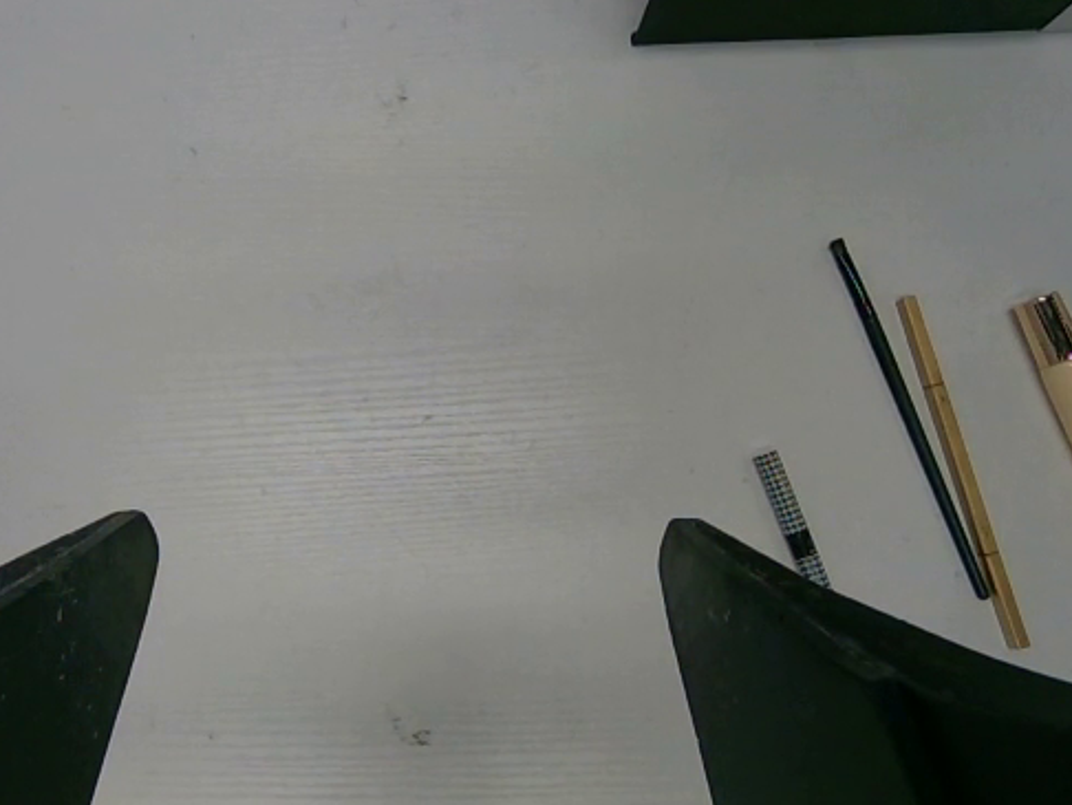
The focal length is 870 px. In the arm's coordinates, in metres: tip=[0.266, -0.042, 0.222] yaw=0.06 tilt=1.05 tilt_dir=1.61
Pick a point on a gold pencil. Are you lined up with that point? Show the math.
Gold pencil: at (929, 376)
Spot straight below the gripper: (413, 562)
Error right in the image ≈ 0.218 m
Error up in the image ≈ 0.078 m
Image right, in the arm's axes = (cos(yaw), sin(yaw)) = (cos(0.06), sin(0.06)) = (0.998, 0.060)
Image up, in the arm's axes = (-sin(yaw), cos(yaw)) = (-0.060, 0.998)
Move = error right · image right + error up · image up = 0.218 · (0.998, 0.060) + 0.078 · (-0.060, 0.998) = (0.213, 0.091) m
Target = tip + move = (0.266, -0.042) + (0.213, 0.091) = (0.479, 0.049) m
Distance to move = √(0.213² + 0.091²) = 0.232 m
Lined up (within 0.02 m)? 0.232 ≥ 0.02, so no
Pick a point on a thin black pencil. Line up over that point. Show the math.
Thin black pencil: at (885, 360)
Spot straight below the gripper: (413, 562)
Error right in the image ≈ 0.199 m
Error up in the image ≈ 0.085 m
Image right, in the arm's axes = (cos(yaw), sin(yaw)) = (cos(0.06), sin(0.06)) = (0.998, 0.060)
Image up, in the arm's axes = (-sin(yaw), cos(yaw)) = (-0.060, 0.998)
Move = error right · image right + error up · image up = 0.199 · (0.998, 0.060) + 0.085 · (-0.060, 0.998) = (0.194, 0.097) m
Target = tip + move = (0.266, -0.042) + (0.194, 0.097) = (0.460, 0.055) m
Distance to move = √(0.194² + 0.097²) = 0.217 m
Lined up before the move (within 0.02 m)? 0.217 ≥ 0.02, so no
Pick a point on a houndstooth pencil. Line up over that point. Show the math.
Houndstooth pencil: at (768, 464)
Spot straight below the gripper: (413, 562)
Error right in the image ≈ 0.148 m
Error up in the image ≈ 0.040 m
Image right, in the arm's axes = (cos(yaw), sin(yaw)) = (cos(0.06), sin(0.06)) = (0.998, 0.060)
Image up, in the arm's axes = (-sin(yaw), cos(yaw)) = (-0.060, 0.998)
Move = error right · image right + error up · image up = 0.148 · (0.998, 0.060) + 0.040 · (-0.060, 0.998) = (0.145, 0.049) m
Target = tip + move = (0.266, -0.042) + (0.145, 0.049) = (0.411, 0.007) m
Distance to move = √(0.145² + 0.049²) = 0.153 m
Lined up before the move (within 0.02 m)? 0.153 ≥ 0.02, so no
